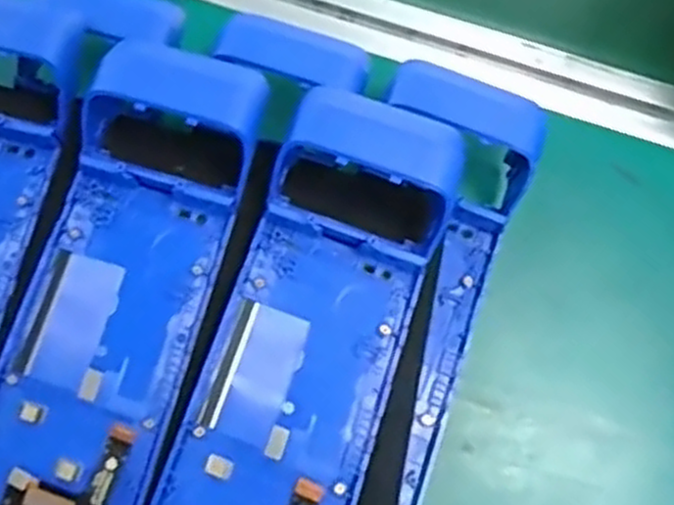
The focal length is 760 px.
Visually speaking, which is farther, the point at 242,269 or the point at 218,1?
the point at 218,1

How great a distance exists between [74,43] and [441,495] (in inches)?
11.09

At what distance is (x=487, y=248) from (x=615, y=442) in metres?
0.112

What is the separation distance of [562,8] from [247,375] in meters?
0.474

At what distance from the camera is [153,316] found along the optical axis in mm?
358

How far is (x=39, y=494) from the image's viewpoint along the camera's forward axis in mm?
335

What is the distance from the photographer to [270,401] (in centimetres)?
35.5

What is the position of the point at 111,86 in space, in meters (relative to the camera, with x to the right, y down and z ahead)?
(-0.104, -0.076, 0.334)

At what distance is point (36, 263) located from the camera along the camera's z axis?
0.353m

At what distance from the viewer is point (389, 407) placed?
0.358 meters

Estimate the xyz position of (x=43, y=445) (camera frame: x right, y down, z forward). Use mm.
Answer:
(-128, 81, 339)

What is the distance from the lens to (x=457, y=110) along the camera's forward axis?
0.384 m

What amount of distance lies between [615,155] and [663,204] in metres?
0.037

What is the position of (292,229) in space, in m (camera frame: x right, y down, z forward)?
(-0.022, -0.013, 0.369)

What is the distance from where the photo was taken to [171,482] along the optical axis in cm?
34.1

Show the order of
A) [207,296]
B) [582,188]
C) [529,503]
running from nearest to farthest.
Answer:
[207,296] < [529,503] < [582,188]

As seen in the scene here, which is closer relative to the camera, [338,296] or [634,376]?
[338,296]

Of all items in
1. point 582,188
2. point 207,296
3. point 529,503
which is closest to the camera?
point 207,296

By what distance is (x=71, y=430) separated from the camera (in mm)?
343

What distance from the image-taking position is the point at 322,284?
1.208ft

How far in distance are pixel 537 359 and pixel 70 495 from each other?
0.772ft

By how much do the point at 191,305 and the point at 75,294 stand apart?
0.055 meters
